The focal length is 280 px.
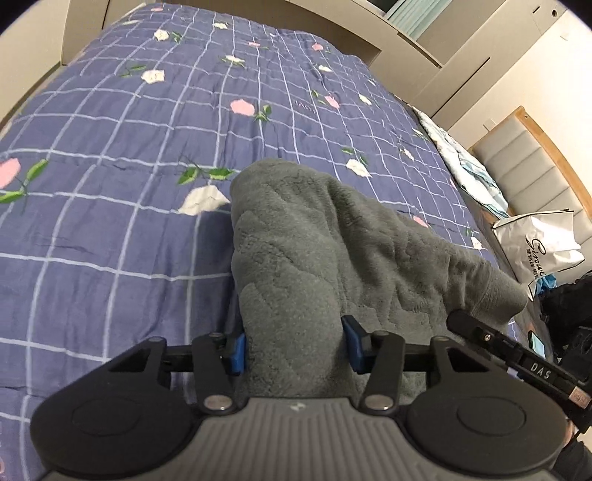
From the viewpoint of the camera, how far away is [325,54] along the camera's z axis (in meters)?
0.801

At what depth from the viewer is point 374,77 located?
0.972 meters

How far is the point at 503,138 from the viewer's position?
1.344m

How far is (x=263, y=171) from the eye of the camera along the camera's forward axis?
7.80 inches

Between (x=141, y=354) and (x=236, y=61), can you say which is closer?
(x=141, y=354)

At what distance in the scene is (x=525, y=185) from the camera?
1.232 m

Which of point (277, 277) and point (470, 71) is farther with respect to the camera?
point (470, 71)

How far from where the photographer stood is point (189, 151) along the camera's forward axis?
29.0 centimetres

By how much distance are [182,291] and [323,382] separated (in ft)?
0.475

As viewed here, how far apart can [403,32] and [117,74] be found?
69.95 inches

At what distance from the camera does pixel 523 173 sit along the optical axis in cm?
124.2

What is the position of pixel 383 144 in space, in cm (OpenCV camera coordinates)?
(19.0, -25.2, 56.5)

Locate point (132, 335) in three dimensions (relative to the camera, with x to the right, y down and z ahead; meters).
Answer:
(-0.126, 0.060, 0.174)

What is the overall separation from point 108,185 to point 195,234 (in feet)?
0.349

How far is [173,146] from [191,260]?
0.503ft

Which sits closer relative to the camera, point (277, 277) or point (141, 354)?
point (141, 354)

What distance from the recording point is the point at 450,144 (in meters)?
1.133

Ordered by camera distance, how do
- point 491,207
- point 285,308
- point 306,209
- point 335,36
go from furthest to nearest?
point 335,36 → point 491,207 → point 306,209 → point 285,308

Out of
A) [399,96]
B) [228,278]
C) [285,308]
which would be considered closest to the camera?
[285,308]

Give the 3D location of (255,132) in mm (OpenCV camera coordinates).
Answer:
(-63, -180, 368)

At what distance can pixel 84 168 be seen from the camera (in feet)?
0.679

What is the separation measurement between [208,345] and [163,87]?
16.43 inches

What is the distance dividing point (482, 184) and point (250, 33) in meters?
1.217
